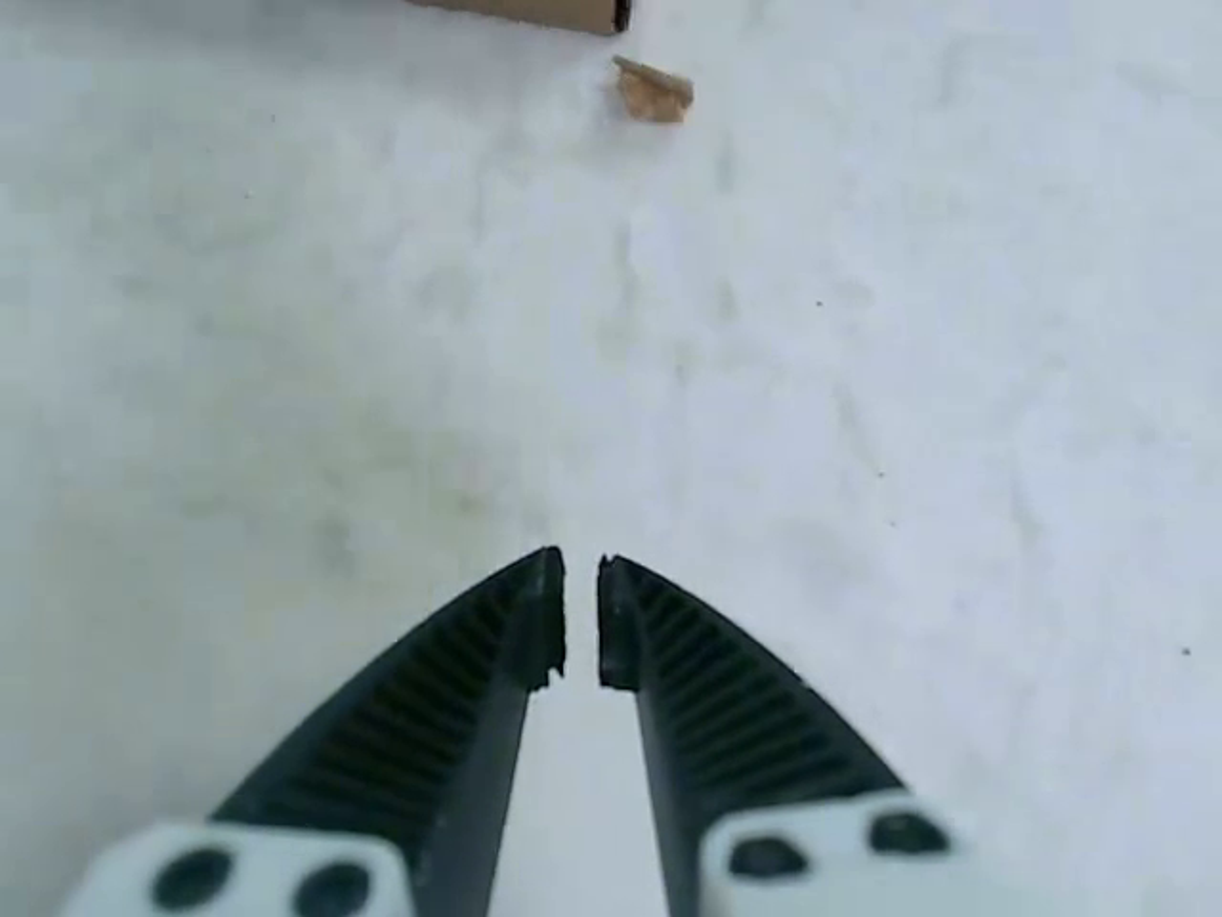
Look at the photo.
Prompt: what length is the small cardboard scrap
Response: 18 mm

Prompt: Tell me the distance from the viewpoint to the small cardboard scrap.
[A] 205 mm [B] 301 mm
Response: [A]

